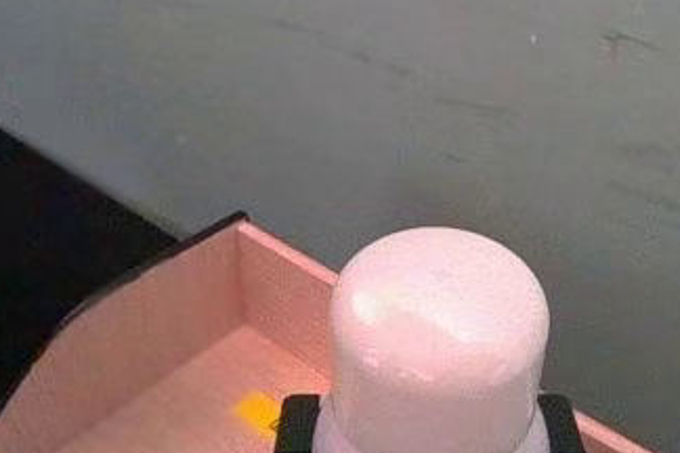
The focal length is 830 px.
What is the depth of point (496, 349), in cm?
11.6
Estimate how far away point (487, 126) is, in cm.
35.2
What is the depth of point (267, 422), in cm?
31.9
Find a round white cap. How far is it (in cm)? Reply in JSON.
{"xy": [441, 317], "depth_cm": 11.9}
